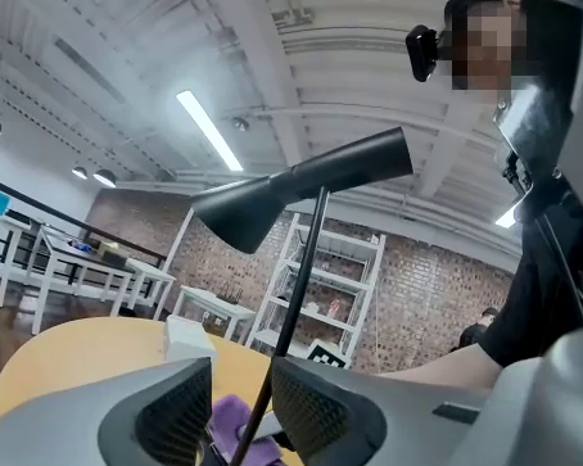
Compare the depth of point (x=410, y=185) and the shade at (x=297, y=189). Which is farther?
point (x=410, y=185)

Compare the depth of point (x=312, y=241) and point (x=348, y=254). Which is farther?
point (x=348, y=254)

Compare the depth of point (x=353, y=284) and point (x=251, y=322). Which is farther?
point (x=251, y=322)

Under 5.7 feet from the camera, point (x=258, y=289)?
no

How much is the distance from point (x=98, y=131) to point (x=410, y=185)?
17.2 feet

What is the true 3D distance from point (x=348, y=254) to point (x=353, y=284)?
2.1 feet

